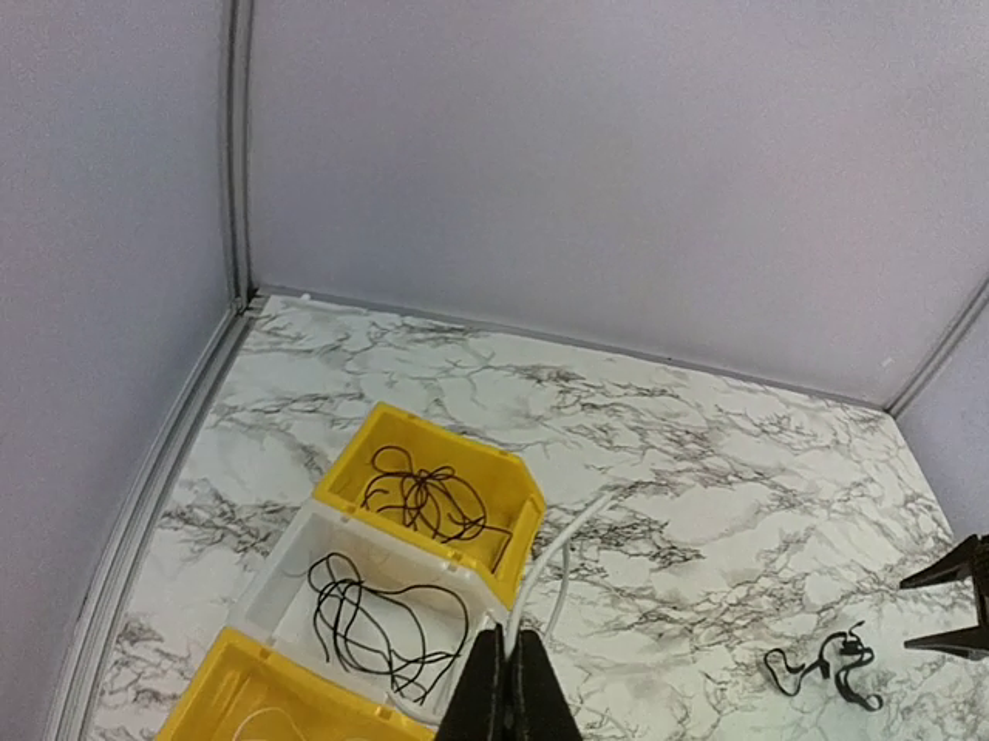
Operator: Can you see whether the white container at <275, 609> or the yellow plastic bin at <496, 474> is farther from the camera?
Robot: the yellow plastic bin
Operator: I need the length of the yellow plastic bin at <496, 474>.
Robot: 0.18 m
